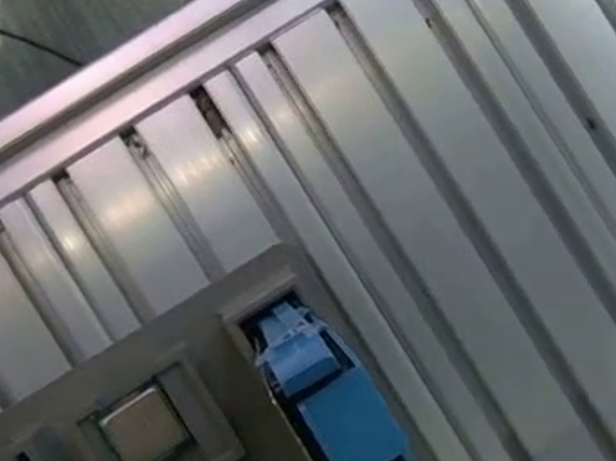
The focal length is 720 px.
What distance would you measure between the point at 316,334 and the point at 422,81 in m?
0.20

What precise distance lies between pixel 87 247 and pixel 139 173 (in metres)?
0.04

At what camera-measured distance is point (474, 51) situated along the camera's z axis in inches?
14.50

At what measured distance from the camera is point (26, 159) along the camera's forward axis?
0.34m

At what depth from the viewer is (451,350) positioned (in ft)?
1.20

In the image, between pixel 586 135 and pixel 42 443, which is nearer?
pixel 42 443

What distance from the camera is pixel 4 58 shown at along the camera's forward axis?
3.763ft

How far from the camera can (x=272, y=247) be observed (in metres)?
0.34

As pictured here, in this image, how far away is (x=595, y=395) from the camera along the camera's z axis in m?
0.37

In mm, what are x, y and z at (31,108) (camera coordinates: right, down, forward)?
(-136, -60, 341)

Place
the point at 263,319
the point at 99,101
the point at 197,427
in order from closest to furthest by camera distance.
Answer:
the point at 263,319
the point at 197,427
the point at 99,101

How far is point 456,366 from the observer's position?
1.198 ft

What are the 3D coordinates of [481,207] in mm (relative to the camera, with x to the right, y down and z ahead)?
(86, -11, 367)

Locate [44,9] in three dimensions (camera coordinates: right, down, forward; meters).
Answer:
(-0.442, -0.371, 1.157)

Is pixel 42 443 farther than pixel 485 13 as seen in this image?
No

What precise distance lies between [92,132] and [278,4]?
0.368 ft

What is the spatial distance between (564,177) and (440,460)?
154 millimetres

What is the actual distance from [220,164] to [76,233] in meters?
0.08

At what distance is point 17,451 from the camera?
309 mm

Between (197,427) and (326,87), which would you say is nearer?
(197,427)

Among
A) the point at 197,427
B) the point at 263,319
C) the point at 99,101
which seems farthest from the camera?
the point at 99,101

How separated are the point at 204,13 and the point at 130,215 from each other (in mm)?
107

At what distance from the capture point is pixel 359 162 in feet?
1.18
